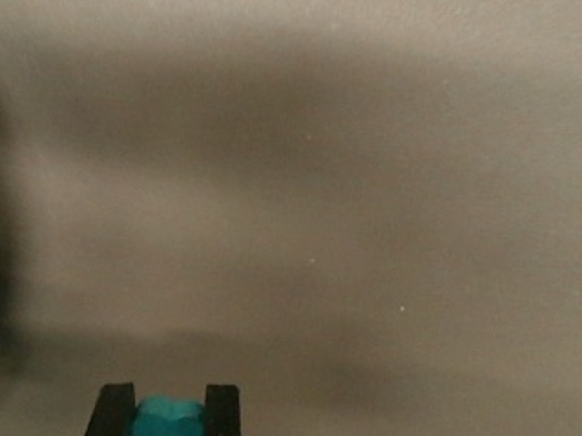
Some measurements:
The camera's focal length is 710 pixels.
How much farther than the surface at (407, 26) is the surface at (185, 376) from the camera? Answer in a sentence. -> From the camera, the surface at (185, 376) is more distant than the surface at (407, 26) by 2.9 centimeters.
